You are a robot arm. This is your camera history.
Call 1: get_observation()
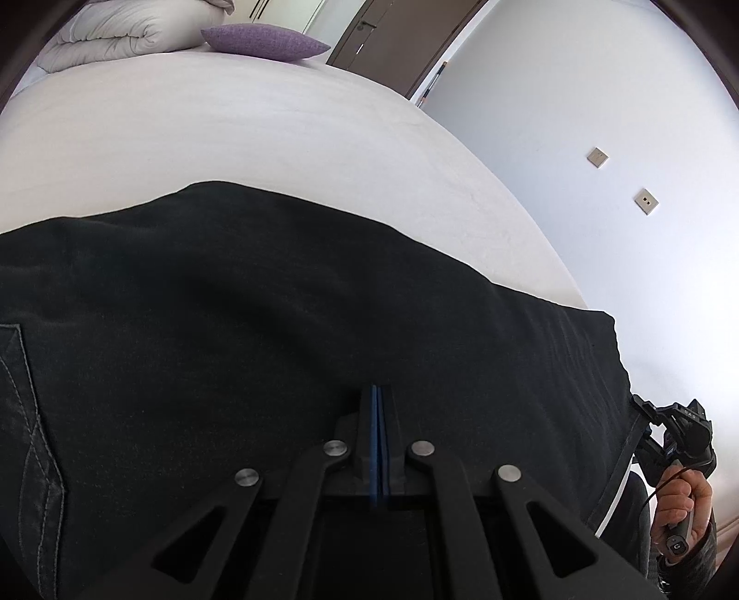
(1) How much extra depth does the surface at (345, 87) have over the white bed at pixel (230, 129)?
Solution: 33.6 cm.
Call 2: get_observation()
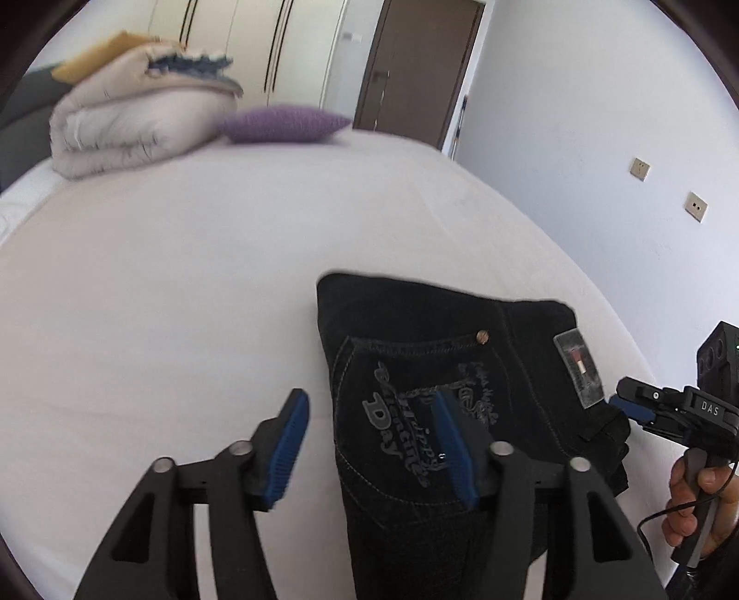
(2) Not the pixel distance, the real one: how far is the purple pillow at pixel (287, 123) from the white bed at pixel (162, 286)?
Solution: 68.7 cm.
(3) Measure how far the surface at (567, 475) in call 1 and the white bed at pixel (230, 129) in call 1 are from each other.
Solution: 37.3 cm.
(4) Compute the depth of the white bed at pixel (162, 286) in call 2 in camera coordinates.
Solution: 24.1 cm.
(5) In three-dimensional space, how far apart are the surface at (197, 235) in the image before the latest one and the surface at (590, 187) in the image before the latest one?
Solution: 149.5 cm.
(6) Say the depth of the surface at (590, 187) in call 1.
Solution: 92.1 cm.
